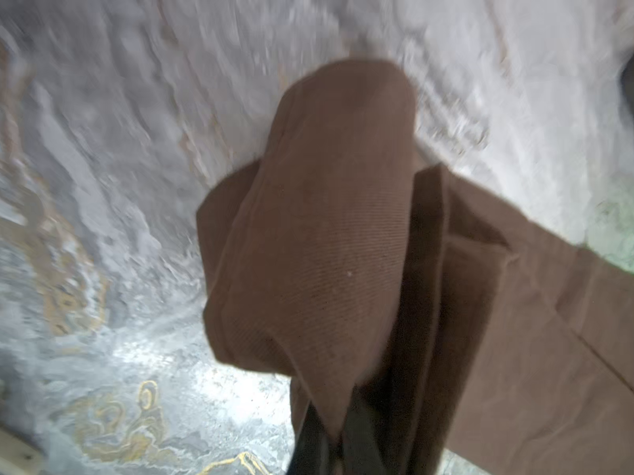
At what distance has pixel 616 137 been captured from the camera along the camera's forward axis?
27.6 centimetres

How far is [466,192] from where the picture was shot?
21.8 cm

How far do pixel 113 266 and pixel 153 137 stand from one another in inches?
2.72

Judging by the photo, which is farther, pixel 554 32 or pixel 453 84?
pixel 554 32

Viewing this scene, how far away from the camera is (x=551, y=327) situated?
0.837 ft

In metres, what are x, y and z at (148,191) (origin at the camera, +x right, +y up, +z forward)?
(-0.092, 0.023, 0.154)

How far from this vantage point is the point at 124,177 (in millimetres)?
150

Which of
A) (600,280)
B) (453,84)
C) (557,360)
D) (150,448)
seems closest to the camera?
(150,448)

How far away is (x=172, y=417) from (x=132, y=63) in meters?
0.188

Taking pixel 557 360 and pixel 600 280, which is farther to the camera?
pixel 600 280

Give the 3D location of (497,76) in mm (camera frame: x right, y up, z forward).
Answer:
(154, 128, 221)

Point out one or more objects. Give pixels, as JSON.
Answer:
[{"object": "cuff cloth", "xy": [323, 246]}]

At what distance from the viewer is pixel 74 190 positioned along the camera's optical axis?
14.4cm

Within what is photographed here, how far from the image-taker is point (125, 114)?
0.488 feet

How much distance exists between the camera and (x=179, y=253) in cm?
16.0

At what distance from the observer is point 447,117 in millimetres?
208

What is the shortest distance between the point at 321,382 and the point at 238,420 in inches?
5.49

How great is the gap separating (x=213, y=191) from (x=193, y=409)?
0.411ft
